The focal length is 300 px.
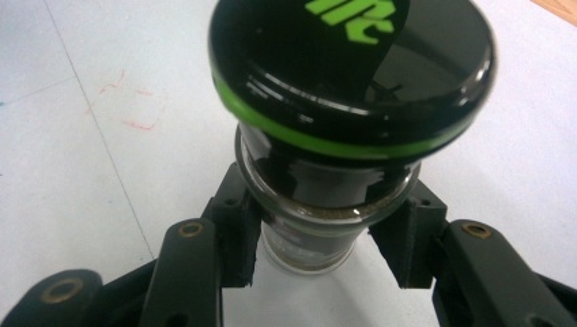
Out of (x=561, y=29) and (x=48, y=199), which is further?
(x=561, y=29)

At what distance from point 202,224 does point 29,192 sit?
133 millimetres

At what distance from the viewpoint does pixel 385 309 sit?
12.0 cm

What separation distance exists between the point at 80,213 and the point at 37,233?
19 millimetres

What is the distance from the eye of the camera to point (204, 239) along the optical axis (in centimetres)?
6.1

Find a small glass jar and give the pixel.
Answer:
(309, 239)

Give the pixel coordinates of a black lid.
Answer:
(354,61)

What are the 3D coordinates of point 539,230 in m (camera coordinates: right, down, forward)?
(0.117, 0.031, 0.136)

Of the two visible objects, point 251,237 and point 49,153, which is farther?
point 49,153

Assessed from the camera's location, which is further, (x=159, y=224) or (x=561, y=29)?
(x=561, y=29)

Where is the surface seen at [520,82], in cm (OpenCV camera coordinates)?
(14.2, -4.9, 17.9)

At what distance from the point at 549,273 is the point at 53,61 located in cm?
29.0

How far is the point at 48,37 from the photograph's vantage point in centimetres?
19.6

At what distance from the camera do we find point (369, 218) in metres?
0.062

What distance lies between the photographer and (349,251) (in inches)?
5.04

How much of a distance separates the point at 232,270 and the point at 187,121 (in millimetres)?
113

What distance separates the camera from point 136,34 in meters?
0.197

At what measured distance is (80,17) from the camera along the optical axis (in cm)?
20.6

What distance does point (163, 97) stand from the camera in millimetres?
172
